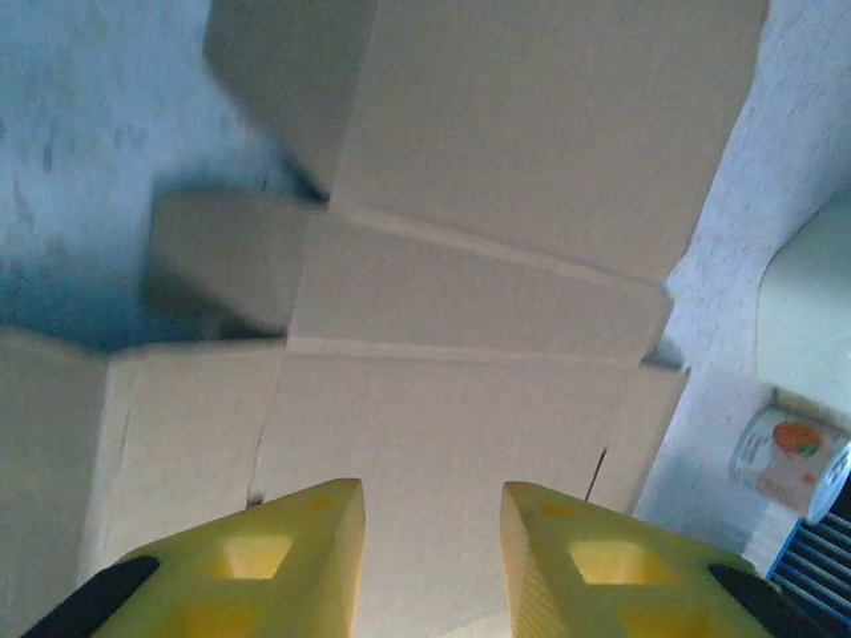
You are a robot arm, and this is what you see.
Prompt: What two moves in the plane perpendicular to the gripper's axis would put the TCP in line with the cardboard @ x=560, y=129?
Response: Go 4.9 cm to the right and 4.7 cm up.

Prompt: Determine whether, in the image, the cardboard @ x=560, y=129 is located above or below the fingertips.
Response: The cardboard @ x=560, y=129 appears above the fingertips in the image.

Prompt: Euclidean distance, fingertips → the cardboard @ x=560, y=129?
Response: It measures 16.4 cm.

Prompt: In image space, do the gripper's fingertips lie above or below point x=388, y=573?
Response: In the picture, the gripper's fingertips are above point x=388, y=573.

